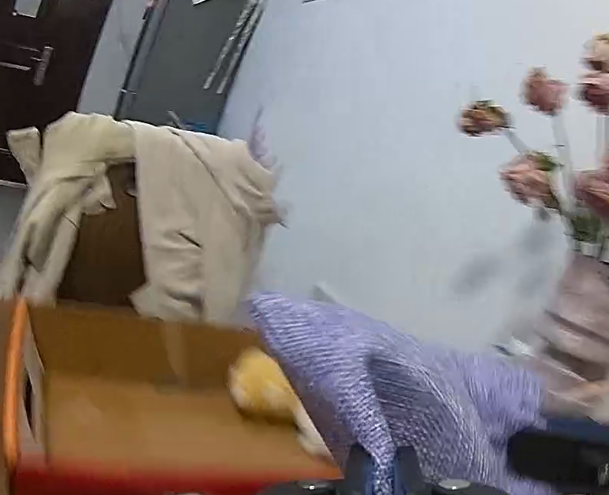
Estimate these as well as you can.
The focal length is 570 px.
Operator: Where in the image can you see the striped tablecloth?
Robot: Can't see any striped tablecloth
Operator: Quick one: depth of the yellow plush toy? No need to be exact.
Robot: 0.5 m
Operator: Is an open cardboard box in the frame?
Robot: Yes
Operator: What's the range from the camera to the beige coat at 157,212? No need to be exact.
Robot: 1.1 m
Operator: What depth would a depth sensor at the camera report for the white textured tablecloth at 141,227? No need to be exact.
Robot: White textured tablecloth not found
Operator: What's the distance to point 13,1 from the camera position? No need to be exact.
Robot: 3.8 m
